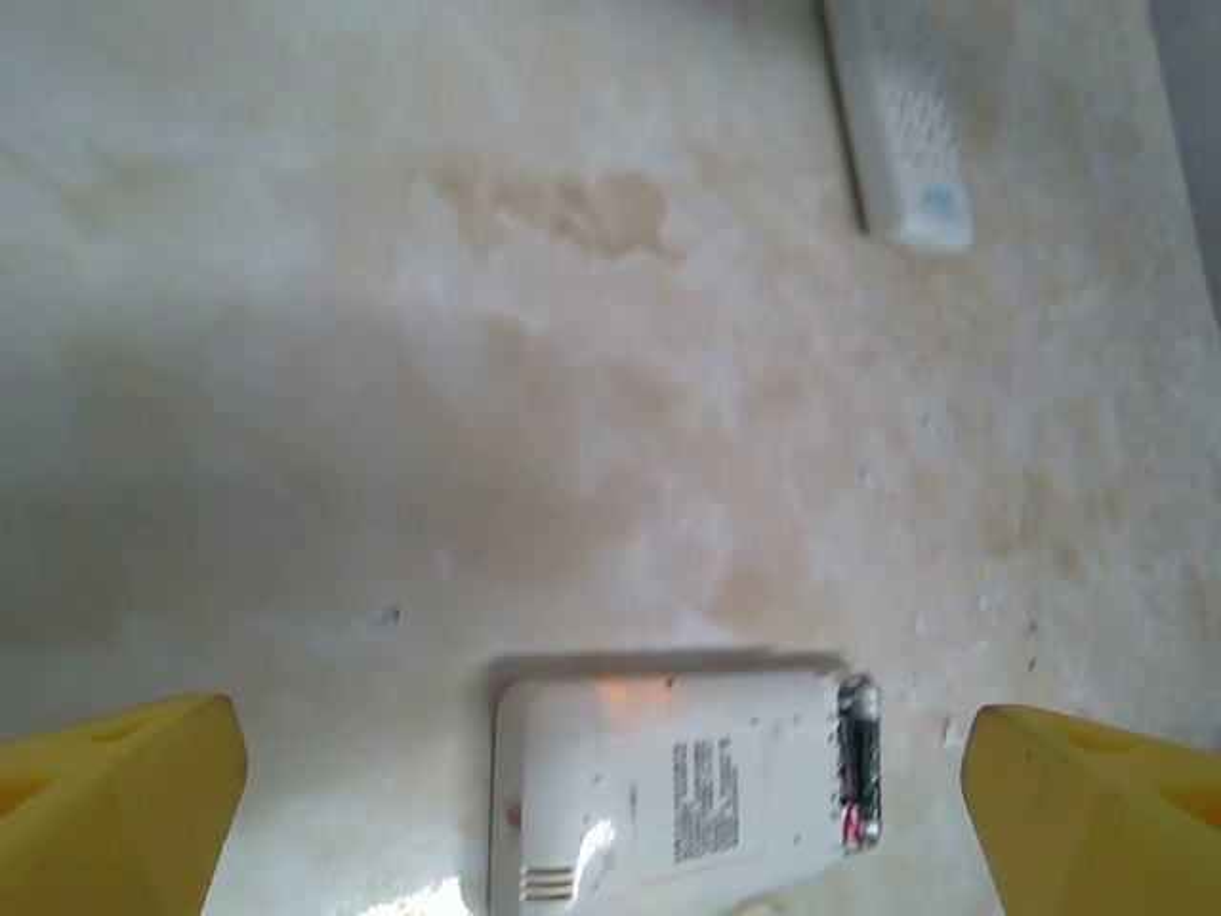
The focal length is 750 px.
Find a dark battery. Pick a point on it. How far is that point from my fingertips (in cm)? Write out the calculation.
Where the fingertips would meet: at (604, 738), depth ≈ 9.4 cm
Dark battery: at (863, 760), depth ≈ 21.6 cm
Ahead = object depth - fingertip depth = 21.6 - 9.4 = 12.2 cm
Right of the fingertips ≈ 7.6 cm
Down from the fingertips ≈ 5.1 cm
Distance = sqrt(ahead^2 + right^2 + down^2) = sqrt(12.2^2 + 7.6^2 + 5.1^2) = 15.3 cm
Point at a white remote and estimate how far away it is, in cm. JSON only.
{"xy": [647, 804], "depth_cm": 16.5}
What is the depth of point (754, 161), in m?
0.254
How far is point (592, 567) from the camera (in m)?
0.188
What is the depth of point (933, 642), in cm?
27.2
